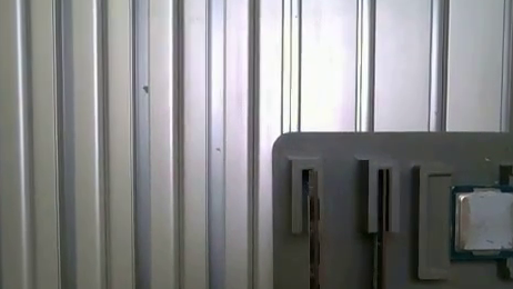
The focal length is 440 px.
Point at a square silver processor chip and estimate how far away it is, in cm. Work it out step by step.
Location: (485, 211)
Opposite edges: (486, 188), (486, 253)
Size in pixels = 253 - 188 = 65 px
Actual size: about 3.3 cm
Depth = focal length * actual size / size in pixels = 440 * 3.3 / 65 = 22.3 cm
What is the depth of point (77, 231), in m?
0.232
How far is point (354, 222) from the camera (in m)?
0.225
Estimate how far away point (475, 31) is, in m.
0.230
